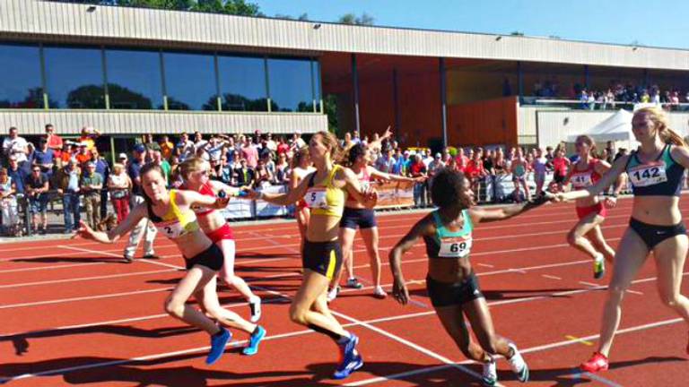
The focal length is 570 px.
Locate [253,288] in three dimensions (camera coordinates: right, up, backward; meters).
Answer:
(-1.37, -1.42, -8.52)

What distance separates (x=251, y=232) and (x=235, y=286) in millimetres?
9409

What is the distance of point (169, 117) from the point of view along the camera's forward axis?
23422 mm

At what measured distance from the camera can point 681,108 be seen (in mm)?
36750

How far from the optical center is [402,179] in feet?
27.2

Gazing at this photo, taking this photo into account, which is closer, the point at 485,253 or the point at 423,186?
the point at 485,253

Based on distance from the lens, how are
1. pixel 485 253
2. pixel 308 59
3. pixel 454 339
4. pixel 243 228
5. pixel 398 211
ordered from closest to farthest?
pixel 454 339 → pixel 485 253 → pixel 243 228 → pixel 398 211 → pixel 308 59

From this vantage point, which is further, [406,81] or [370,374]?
[406,81]

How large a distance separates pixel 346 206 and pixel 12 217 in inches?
459

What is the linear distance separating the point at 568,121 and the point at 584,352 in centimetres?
3024

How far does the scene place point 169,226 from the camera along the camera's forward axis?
517cm

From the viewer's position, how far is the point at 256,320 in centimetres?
648

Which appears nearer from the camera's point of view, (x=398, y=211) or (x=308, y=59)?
(x=398, y=211)

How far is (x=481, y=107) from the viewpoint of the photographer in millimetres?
33812

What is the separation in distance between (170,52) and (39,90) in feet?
16.8

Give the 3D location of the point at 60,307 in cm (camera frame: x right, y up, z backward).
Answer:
(-386, -156, -773)

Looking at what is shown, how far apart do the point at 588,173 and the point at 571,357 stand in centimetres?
344

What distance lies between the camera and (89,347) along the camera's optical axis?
19.5 ft

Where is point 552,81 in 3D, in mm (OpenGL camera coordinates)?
(14473, 7846, -39562)

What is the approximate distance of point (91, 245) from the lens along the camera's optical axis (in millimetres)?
13852

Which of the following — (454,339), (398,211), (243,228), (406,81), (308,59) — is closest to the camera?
(454,339)

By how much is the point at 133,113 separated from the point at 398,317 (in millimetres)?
19135

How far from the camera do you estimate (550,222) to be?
16.2 m
